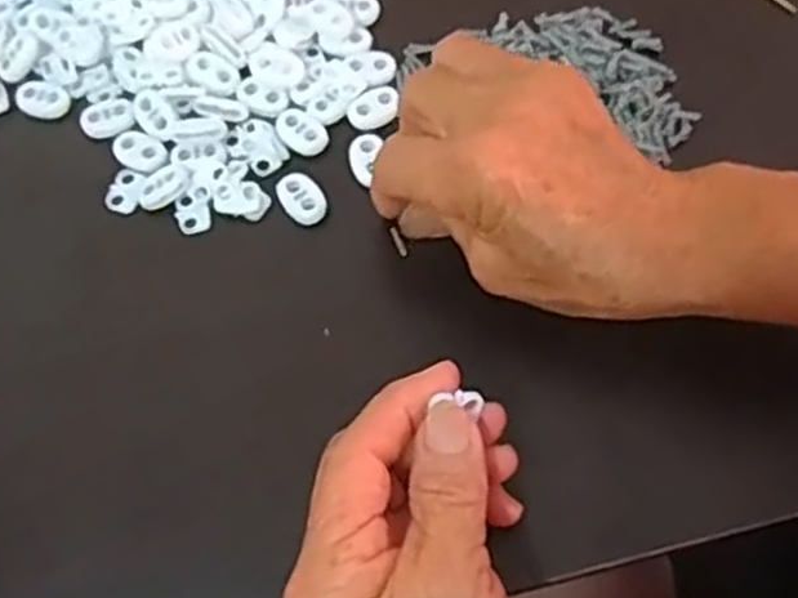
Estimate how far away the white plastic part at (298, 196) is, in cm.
36.3
